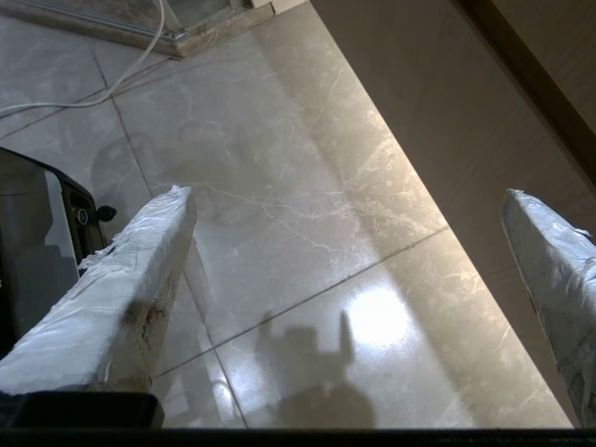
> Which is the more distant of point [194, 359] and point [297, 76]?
Comparing point [194, 359] with point [297, 76], the object at greater depth is point [297, 76].
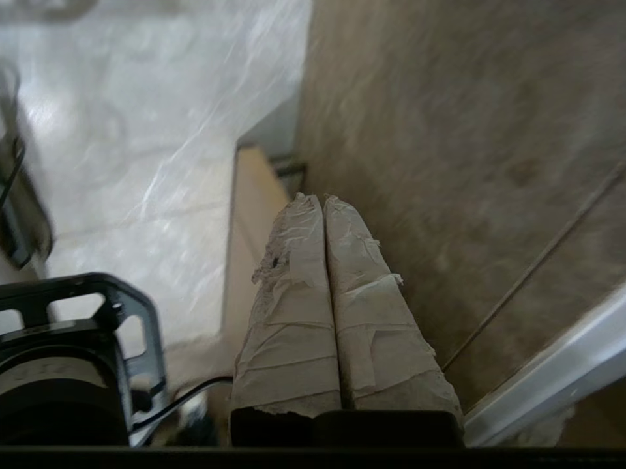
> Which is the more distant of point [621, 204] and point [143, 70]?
Comparing point [621, 204] with point [143, 70], the object at greater depth is point [143, 70].
